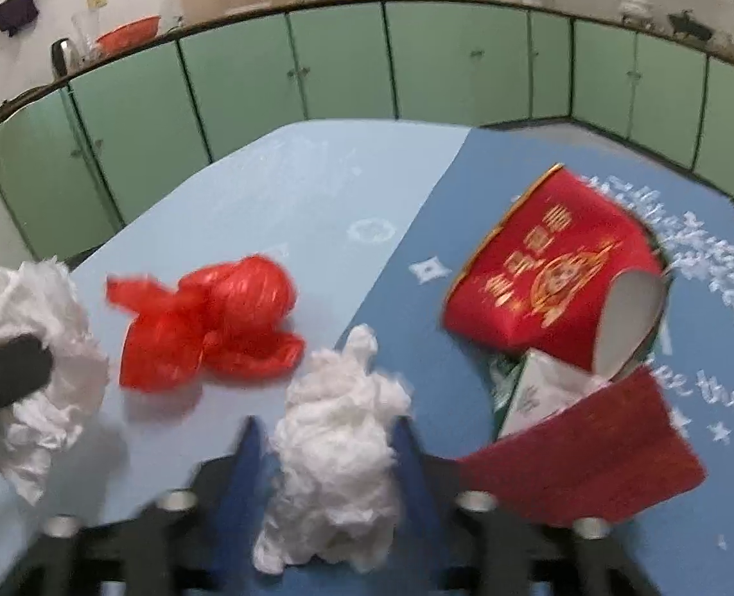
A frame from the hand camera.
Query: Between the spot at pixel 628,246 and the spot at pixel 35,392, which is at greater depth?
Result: spot at pixel 628,246
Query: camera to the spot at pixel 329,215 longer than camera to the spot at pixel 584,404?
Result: yes
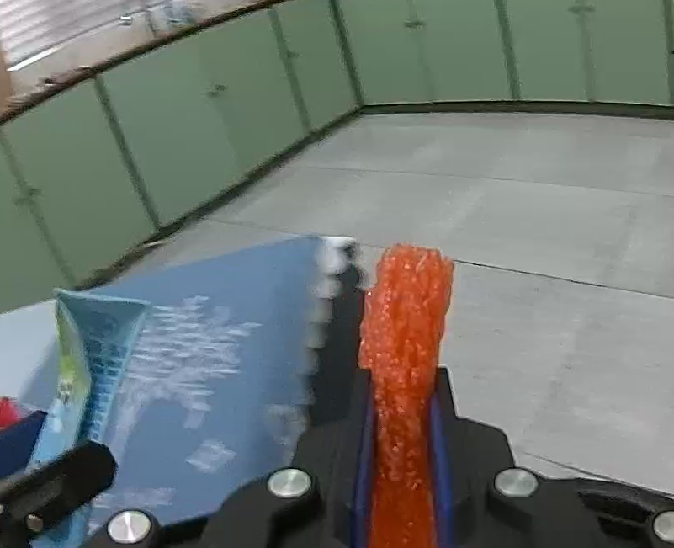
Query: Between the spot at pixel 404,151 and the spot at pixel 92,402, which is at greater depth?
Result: spot at pixel 404,151
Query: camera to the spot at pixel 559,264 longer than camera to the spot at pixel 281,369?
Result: yes
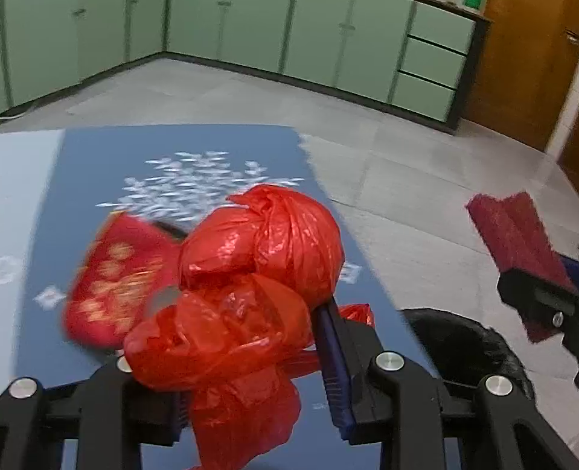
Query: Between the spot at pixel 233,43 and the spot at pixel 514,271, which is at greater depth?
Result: spot at pixel 233,43
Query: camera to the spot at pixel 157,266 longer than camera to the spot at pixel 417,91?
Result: no
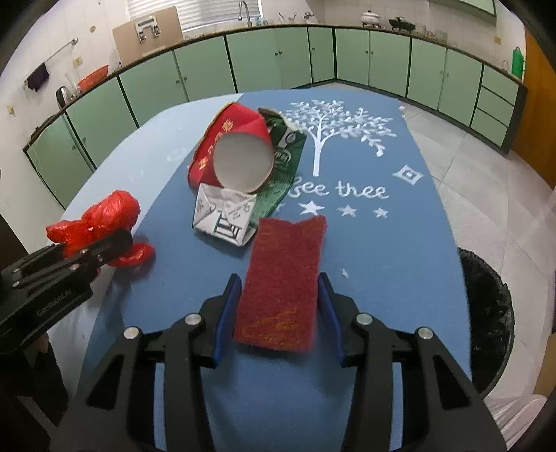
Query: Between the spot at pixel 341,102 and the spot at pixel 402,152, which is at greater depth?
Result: spot at pixel 341,102
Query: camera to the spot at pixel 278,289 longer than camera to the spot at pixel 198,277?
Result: no
